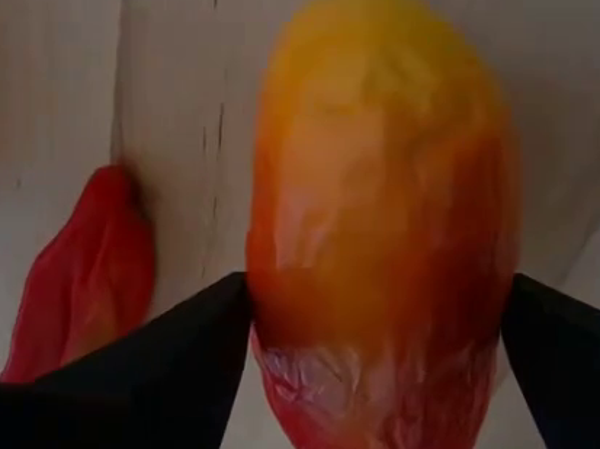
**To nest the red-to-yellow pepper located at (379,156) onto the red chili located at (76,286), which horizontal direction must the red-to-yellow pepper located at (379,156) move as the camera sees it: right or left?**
left

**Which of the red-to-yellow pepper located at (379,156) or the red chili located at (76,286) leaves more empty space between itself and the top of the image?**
the red chili

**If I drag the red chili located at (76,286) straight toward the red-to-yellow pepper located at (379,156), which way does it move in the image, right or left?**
right

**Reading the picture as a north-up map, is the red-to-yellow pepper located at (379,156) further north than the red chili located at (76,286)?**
yes

